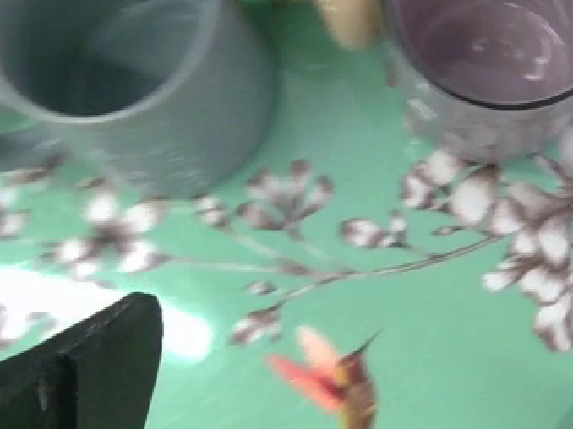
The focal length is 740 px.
**In this image, which is closer: the spot at pixel (x=568, y=330) or the spot at pixel (x=26, y=293)? Tell me briefly.**
The spot at pixel (x=568, y=330) is closest.

**How far is the spot at pixel (x=340, y=149) from me, looking through this camera in centimetres? Tell me briefly.**
Somewhere near 34.2cm.

**I want to know how far the spot at pixel (x=36, y=61) is from the camera. Report lengths in centimetres. Tell me briefly.**
About 32.1cm.

